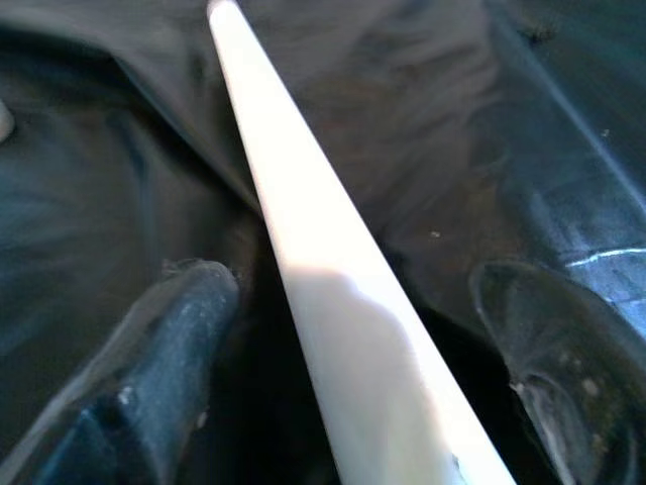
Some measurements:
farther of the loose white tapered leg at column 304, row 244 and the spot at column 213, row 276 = loose white tapered leg at column 304, row 244
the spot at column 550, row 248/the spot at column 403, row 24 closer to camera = spot at column 550, row 248
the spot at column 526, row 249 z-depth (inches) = 5
